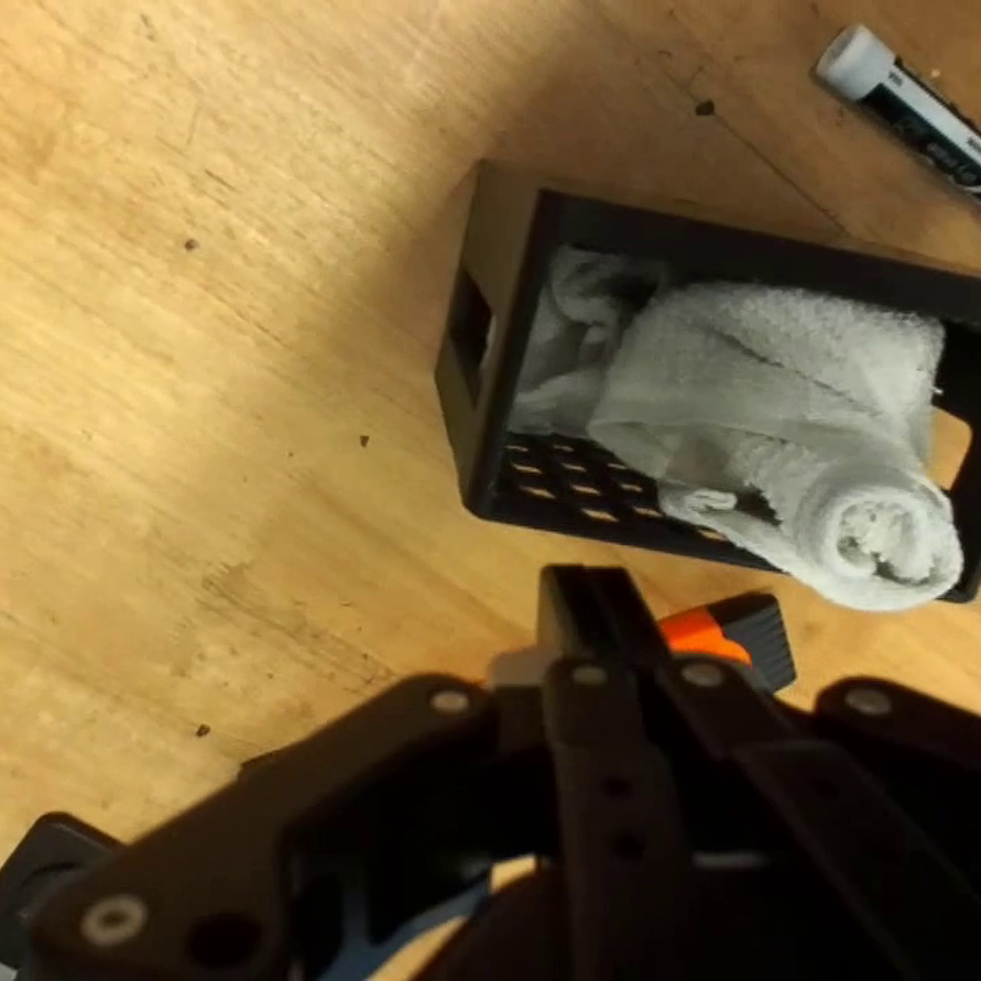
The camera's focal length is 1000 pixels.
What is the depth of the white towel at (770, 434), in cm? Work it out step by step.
True span ~ 7.7 cm
Edges: (600, 396), (925, 470)
Span in pixels = sqrt((925 - 600)**2 + (470 - 396)**2) = 333 px
Distance = focal length * true span / span in pixels = 1000 * 7.7 / 333 = 23.1 cm
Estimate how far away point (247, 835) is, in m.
0.10
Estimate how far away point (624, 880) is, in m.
0.08
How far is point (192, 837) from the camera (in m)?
0.10
